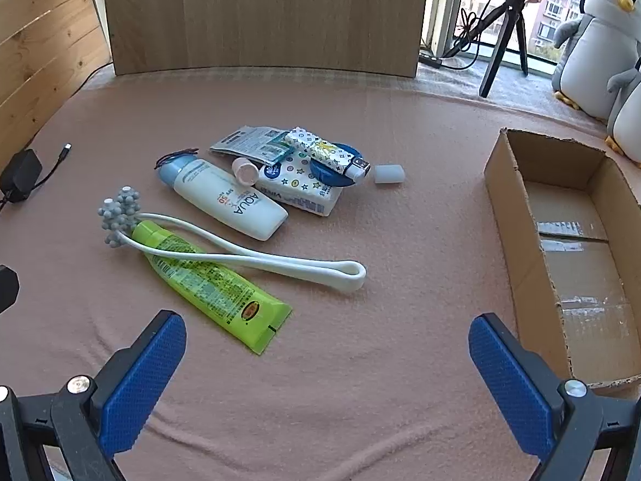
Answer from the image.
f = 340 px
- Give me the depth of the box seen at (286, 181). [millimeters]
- 301 millimeters
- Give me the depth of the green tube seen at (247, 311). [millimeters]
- 243 millimeters
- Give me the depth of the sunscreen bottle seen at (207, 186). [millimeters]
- 297 millimeters
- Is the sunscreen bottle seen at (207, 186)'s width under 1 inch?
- Nope
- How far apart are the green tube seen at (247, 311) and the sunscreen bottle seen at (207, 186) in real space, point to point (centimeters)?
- 12.3 centimeters
